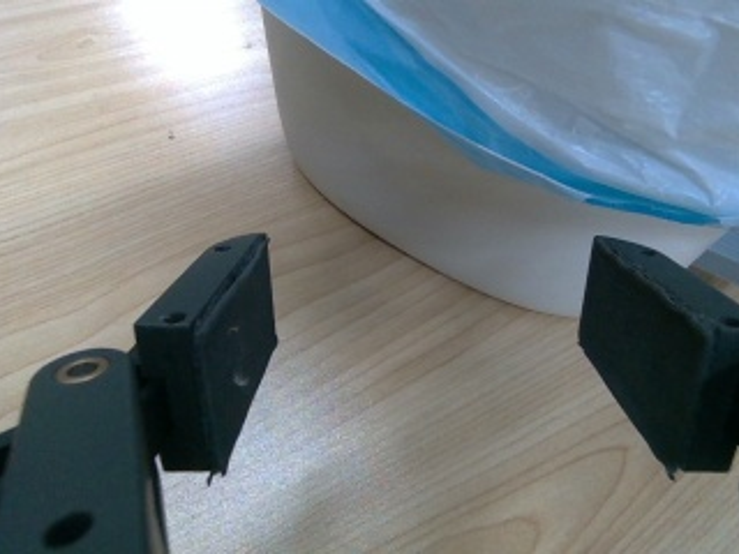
What's the straight distance from the spot at (493, 393) over to the spot at (280, 497)? Report lengths in centimetres. Answer in JSON.
Answer: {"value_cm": 7.4}
So how far away from us is the spot at (280, 497) in this picture? Report lengths in centimetres. Answer in JSON.
Answer: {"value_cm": 14.7}
What's the as-the-crow-flies distance from the spot at (557, 513) to the spot at (315, 278)? Report lengths in centimetres. Answer in JSON.
Answer: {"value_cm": 11.3}
10 cm — is the spot at (234, 72) closer than that to the camera? Answer in JSON.
Answer: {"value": false}
Find the depth of the spot at (493, 393). Report lengths in centimetres. Answer in JSON.
Answer: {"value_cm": 16.6}
In this image, which is closer: the spot at (557, 513) or the spot at (315, 278)? Answer in JSON.
Answer: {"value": "spot at (557, 513)"}
